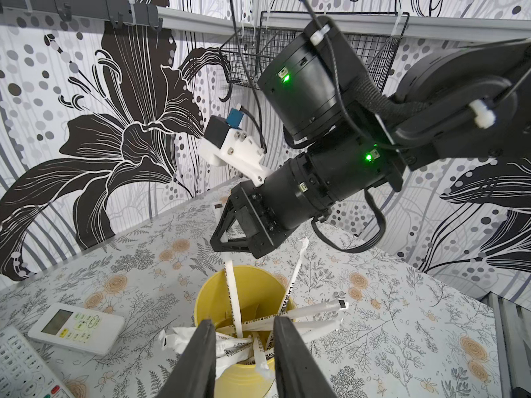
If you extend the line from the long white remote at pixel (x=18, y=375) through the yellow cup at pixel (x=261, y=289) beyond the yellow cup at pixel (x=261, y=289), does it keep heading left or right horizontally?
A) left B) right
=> B)
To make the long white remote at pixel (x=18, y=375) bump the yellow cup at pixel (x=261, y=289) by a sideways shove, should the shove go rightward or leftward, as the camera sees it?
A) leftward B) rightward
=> B)
